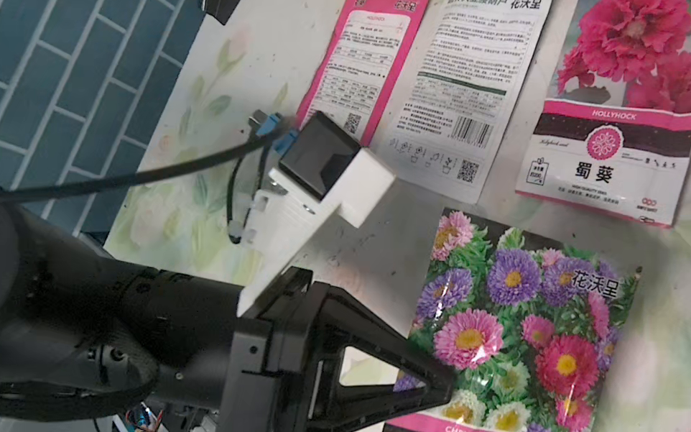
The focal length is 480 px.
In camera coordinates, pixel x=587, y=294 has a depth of 0.220 meters.
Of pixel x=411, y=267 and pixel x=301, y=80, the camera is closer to pixel x=411, y=267.
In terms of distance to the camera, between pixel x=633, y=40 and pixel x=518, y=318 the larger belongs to pixel x=633, y=40.
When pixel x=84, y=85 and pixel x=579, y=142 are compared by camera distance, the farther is pixel x=84, y=85.
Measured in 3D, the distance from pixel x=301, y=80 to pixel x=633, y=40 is 0.349 meters.
